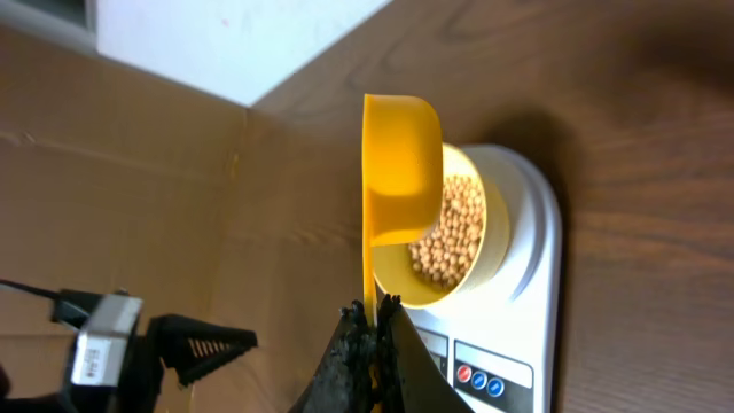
From the lens, point 351,153 is about 52.6 centimeters away.
From the lens, point 625,207 is about 23.9 centimeters away.
From the lens, point 459,320 is about 29.5 centimeters away.
From the lens, point 676,147 is about 22.4 centimeters away.
From the lens, point 234,156 is about 98.9 centimeters away.
From the lens, point 318,23 is about 60.6 centimeters away.
